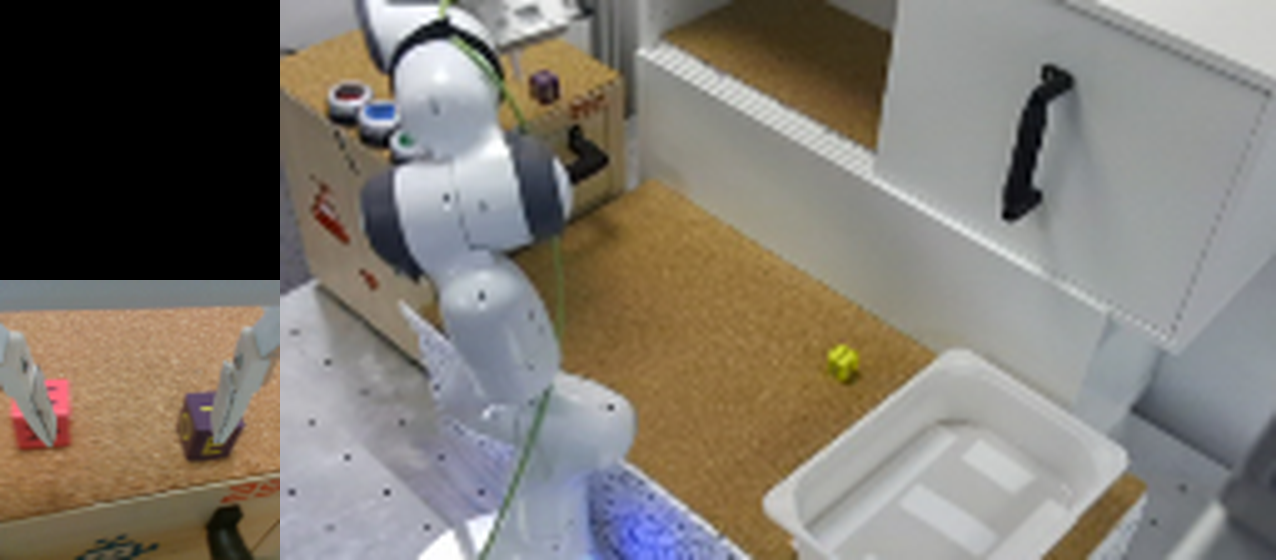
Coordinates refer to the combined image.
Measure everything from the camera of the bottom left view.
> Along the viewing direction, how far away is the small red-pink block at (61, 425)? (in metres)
0.235 metres
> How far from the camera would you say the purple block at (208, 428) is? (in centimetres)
23.3 centimetres
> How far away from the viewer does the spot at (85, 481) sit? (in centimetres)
23.8 centimetres
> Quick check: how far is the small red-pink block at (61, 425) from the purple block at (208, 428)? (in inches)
3.8 inches
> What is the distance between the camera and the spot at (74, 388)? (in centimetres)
29.1 centimetres
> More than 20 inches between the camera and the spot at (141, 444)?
no
